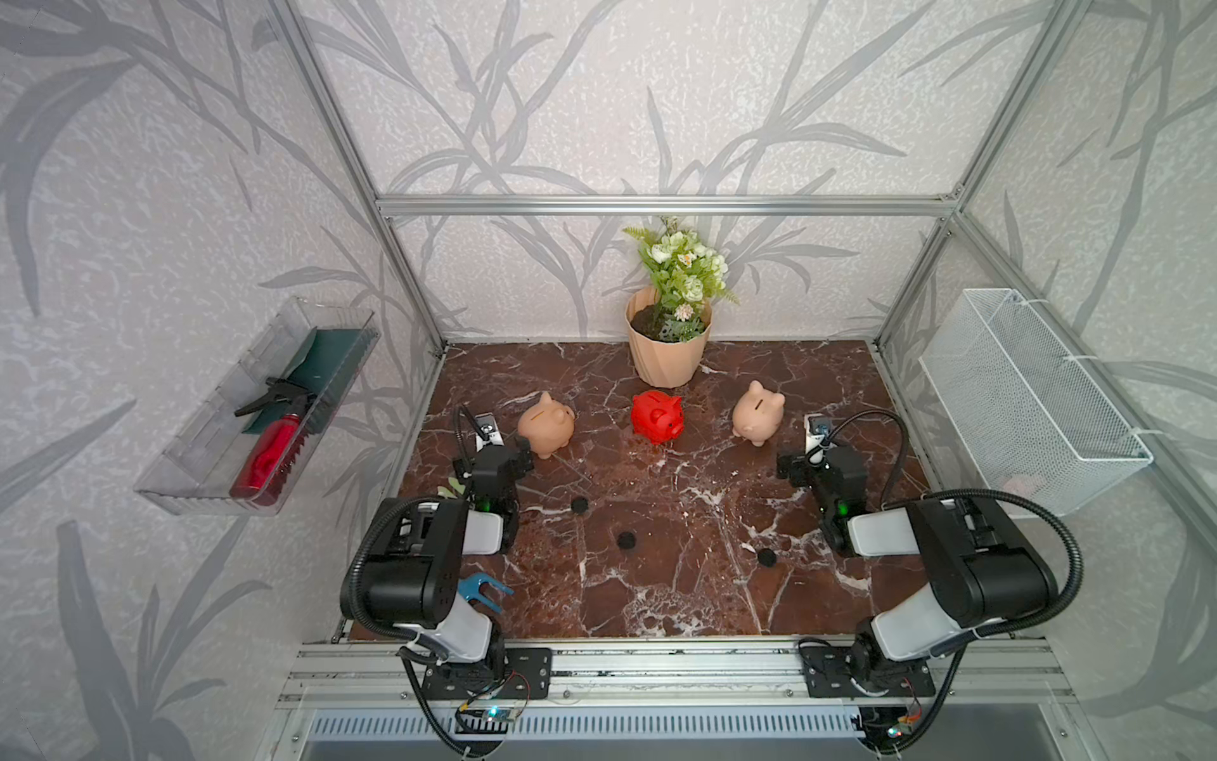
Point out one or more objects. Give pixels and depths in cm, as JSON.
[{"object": "right beige piggy bank", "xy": [757, 413], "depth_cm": 97.4}, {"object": "middle black plug", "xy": [626, 540], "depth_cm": 89.9}, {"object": "red piggy bank", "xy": [656, 416], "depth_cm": 95.6}, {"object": "green white artificial plant", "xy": [682, 273], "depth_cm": 93.2}, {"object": "beige flower pot", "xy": [669, 343], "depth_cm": 98.2}]
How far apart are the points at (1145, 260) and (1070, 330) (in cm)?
13.1
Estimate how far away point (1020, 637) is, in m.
0.828
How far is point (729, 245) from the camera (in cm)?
106.2
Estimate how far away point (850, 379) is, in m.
1.154
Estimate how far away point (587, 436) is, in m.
1.047
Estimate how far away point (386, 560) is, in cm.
47.7
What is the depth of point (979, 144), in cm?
88.3
